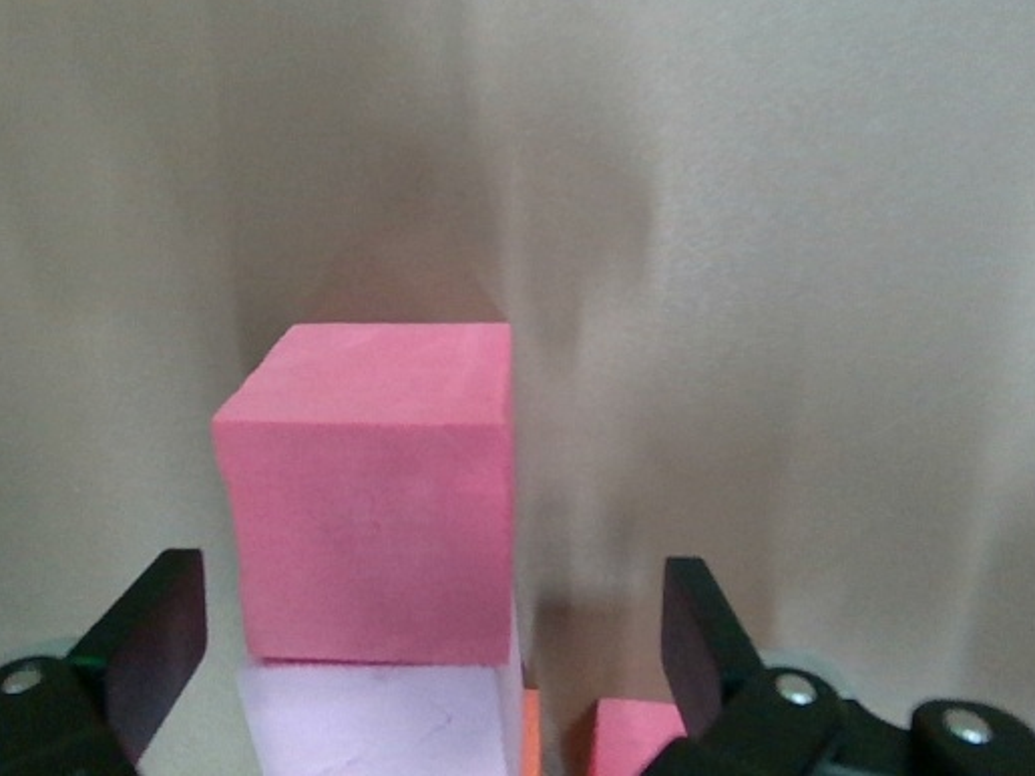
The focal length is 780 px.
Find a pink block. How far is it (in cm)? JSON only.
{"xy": [364, 443], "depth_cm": 15.5}
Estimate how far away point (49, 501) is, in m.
0.234
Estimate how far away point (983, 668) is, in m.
0.229
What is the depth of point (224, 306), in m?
0.211
